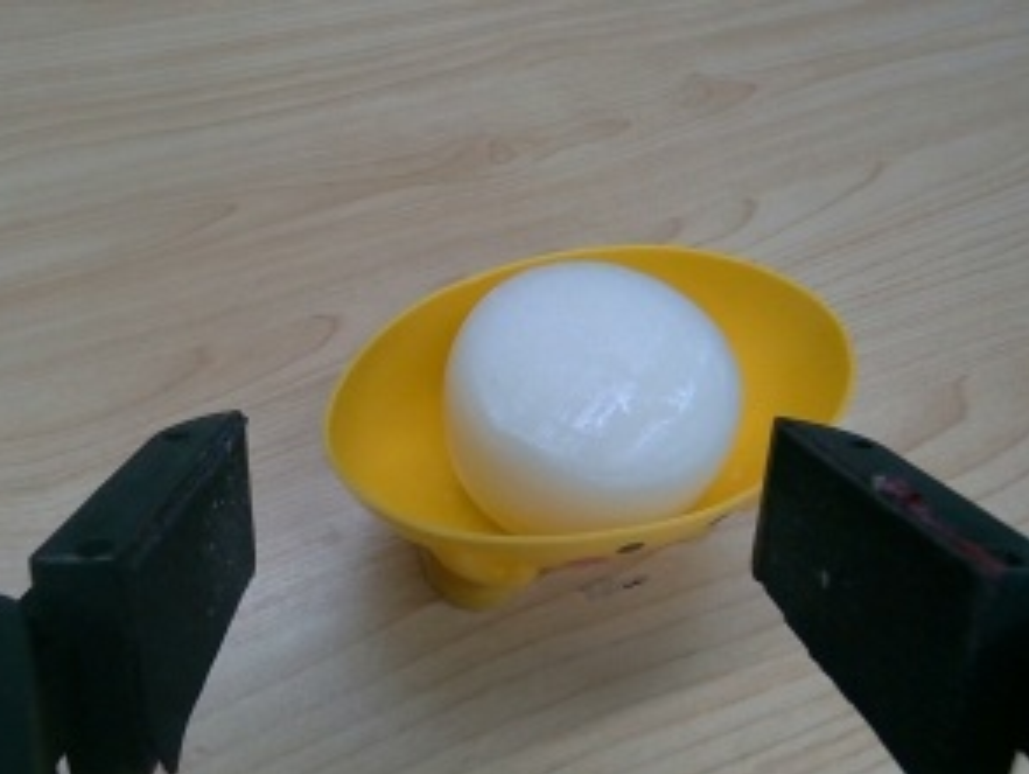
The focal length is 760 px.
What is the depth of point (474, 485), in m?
0.168
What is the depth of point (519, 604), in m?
0.200
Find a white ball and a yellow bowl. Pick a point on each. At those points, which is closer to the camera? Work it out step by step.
White ball: pixel (593, 372), depth ≈ 16.0 cm
Yellow bowl: pixel (782, 327), depth ≈ 19.3 cm
Depths: 16.0 < 19.3
Closer: white ball
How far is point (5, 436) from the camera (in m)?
0.219
